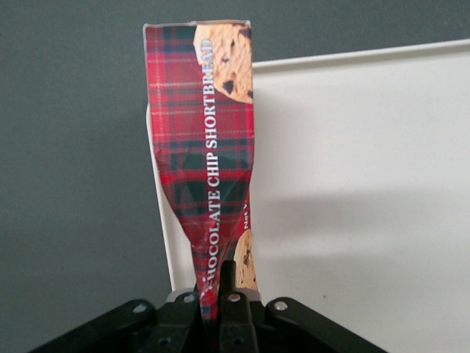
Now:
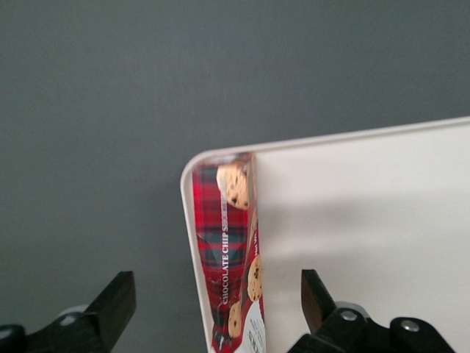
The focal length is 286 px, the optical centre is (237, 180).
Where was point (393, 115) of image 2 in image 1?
[427, 34]
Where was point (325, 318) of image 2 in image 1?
on the gripper
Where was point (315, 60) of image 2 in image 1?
out of view
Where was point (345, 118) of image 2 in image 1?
[365, 37]
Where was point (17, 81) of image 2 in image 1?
out of view
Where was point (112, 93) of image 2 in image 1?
out of view
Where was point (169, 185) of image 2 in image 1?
[136, 121]
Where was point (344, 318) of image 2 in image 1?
on the gripper
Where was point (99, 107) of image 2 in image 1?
[42, 11]
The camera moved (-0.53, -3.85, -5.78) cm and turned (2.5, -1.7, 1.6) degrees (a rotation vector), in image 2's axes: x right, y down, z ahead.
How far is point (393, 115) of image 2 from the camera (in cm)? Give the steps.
Same point in image 1: (427, 34)
Lens distortion: small
Corrected for the turn = (427, 34) rotated by (-2.5, 1.7, -1.6) degrees = (431, 41)
Parallax in y = 41 - 115 = -74 px
Pixels from centre = 41 - 180 = -139 px
Depth = (focal length * move down - pixels from centre * move ahead) / parallax = (286 * (-3.85) - (-139) * (-5.78)) / (-74) = (-1101.1 - 803.42) / (-74) = -1904.52 / (-74) = 25.7 cm
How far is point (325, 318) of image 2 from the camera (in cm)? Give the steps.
Same point in image 1: it moves with the camera, so can't triangulate
Estimated depth ≈ 11.0 cm
